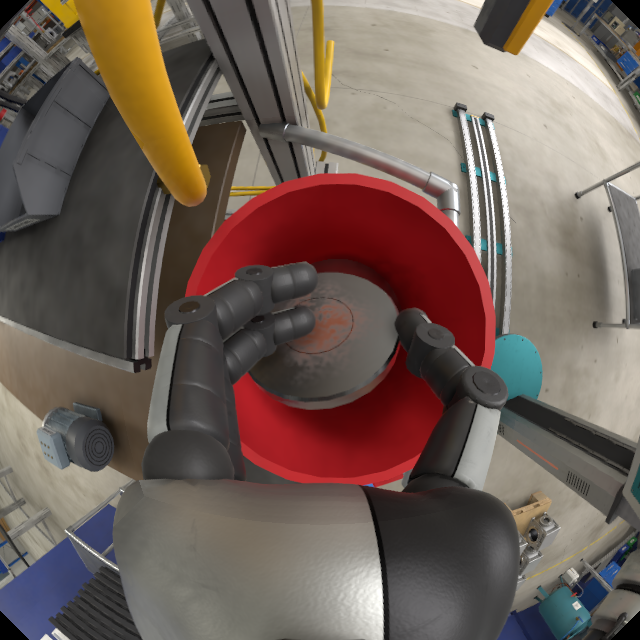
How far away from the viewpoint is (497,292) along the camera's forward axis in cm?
109.5

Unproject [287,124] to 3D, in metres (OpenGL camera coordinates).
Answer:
(-0.054, 0.326, -0.347)

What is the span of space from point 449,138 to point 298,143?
1278 millimetres

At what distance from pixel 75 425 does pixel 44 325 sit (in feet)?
0.635

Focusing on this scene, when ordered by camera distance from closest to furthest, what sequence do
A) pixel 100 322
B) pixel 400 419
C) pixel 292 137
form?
pixel 100 322
pixel 400 419
pixel 292 137

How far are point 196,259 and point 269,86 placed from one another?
10.86 inches

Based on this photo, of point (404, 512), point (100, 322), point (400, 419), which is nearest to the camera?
point (404, 512)

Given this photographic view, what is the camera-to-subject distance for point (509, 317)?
3.457ft

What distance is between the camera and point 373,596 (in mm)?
16

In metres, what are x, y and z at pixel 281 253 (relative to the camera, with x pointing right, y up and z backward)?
(-0.050, 0.086, -0.325)

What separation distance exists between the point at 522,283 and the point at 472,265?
1.313 metres

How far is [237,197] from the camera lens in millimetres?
1163

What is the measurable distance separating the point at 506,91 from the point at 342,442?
244.4cm

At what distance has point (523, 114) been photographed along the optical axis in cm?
104.3

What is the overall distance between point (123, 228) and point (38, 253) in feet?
0.684

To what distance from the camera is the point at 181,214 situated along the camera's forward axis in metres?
0.336

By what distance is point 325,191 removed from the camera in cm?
20.7

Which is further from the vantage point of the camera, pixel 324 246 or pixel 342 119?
pixel 342 119

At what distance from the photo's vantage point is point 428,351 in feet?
0.344

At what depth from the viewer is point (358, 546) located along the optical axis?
0.89 inches

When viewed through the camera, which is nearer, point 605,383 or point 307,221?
point 307,221

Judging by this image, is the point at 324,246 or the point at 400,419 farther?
the point at 324,246

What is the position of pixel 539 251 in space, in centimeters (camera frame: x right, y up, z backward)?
(124.4, 38.8, -107.1)
